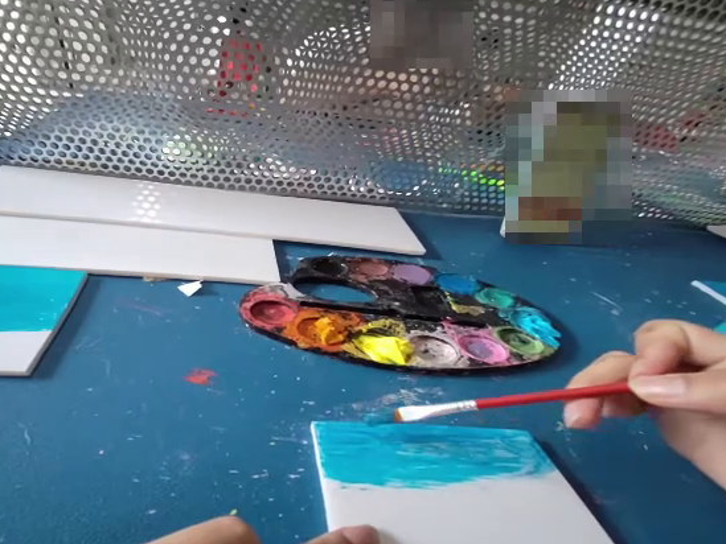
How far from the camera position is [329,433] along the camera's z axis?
188 millimetres

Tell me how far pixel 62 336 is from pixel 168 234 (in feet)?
0.51

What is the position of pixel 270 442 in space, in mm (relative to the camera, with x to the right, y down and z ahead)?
(-41, 102, 179)

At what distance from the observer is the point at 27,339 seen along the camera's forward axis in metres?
0.19

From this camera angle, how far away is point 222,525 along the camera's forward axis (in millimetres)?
105

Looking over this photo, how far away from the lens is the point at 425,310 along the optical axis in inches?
12.22

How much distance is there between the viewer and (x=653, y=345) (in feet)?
0.63

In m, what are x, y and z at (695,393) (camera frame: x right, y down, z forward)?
(0.107, 0.054, 0.163)

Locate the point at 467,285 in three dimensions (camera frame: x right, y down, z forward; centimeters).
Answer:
(7.8, 1.6, 36.2)

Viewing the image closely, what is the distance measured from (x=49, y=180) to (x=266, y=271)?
255mm

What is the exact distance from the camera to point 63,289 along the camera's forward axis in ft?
0.76

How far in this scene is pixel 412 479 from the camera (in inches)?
7.01

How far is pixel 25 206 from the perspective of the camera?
308 millimetres

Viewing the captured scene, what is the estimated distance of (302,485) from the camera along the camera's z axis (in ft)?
0.54
